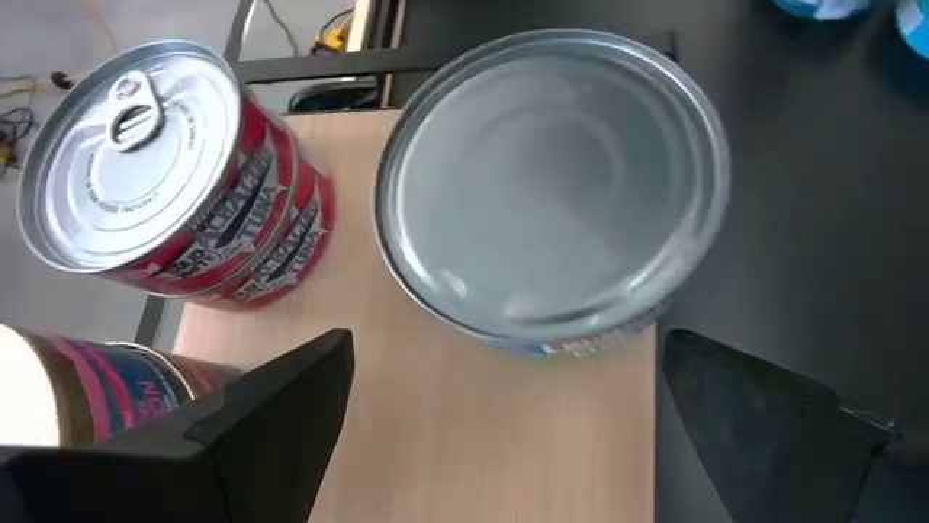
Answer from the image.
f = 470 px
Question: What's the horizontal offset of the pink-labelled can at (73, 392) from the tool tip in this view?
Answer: left 102 mm

